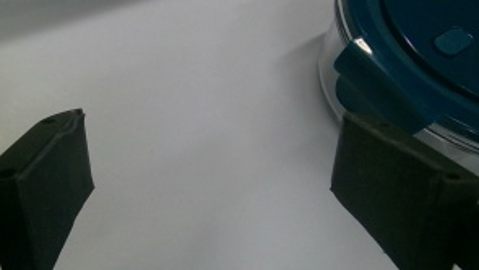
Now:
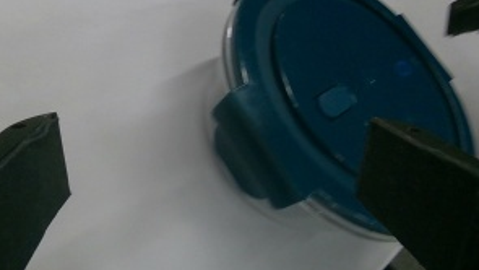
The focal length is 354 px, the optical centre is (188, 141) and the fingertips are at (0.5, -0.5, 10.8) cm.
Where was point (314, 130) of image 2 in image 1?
[434, 67]
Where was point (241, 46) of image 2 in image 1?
[353, 5]
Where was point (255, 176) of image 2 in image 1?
[380, 112]
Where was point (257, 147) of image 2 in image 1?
[380, 85]
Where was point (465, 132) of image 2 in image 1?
out of view
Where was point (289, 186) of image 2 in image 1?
[417, 114]
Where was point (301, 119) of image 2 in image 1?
[420, 59]
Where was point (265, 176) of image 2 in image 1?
[390, 110]
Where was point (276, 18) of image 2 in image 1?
out of view
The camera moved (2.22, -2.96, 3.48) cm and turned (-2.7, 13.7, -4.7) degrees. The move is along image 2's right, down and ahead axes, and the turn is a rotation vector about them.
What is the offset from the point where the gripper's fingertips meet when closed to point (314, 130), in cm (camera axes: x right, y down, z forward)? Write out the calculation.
Same point in image 1: (434, 67)
Lens distortion: small
With the camera's turn undone = (434, 67) rotated by (2.7, -13.7, 4.7) degrees = (331, 74)
Parallax in y = 74 - 130 = -56 px
Pixels from centre = 74 - 141 = -67 px
Depth = (focal length * move down - pixels from centre * move ahead) / parallax = (354 * (-2.96) - (-67) * 3.48) / (-56) = (-1047.84 - (-233.16)) / (-56) = -814.68 / (-56) = 14.5 cm
Right of the camera = (x - centre x) * depth / focal length = (314 - 188) * 14.5 / 354 = 5.2 cm
Down from the camera = (y - centre y) * depth / focal length = (130 - 141) * 14.5 / 354 = -0.5 cm
From the fingertips = (right, down, depth) - fingertips = (5.2, -0.5, 14.5) - (0.5, -0.5, 10.8) = (4.7, 0.0, 3.7) cm
Between the fingers? no
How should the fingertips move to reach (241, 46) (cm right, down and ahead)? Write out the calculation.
Same point in image 1: (353, 5)
Lens distortion: small
With the camera's turn undone = (353, 5) rotated by (2.7, -13.7, 4.7) degrees = (271, 7)
Parallax in y = 7 - 46 = -39 px
Pixels from centre = 7 - 141 = -134 px
Depth = (focal length * move down - pixels from centre * move ahead) / parallax = (354 * (-2.96) - (-134) * 3.48) / (-39) = (-1047.84 - (-466.32)) / (-39) = -581.52 / (-39) = 14.9 cm
Right of the camera = (x - centre x) * depth / focal length = (241 - 188) * 14.9 / 354 = 2.2 cm
Down from the camera = (y - centre y) * depth / focal length = (46 - 141) * 14.9 / 354 = -4.0 cm
From the fingertips = (right, down, depth) - fingertips = (2.2, -4.0, 14.9) - (0.5, -0.5, 10.8) = (1.7, -3.5, 4.1) cm
Between the fingers? no
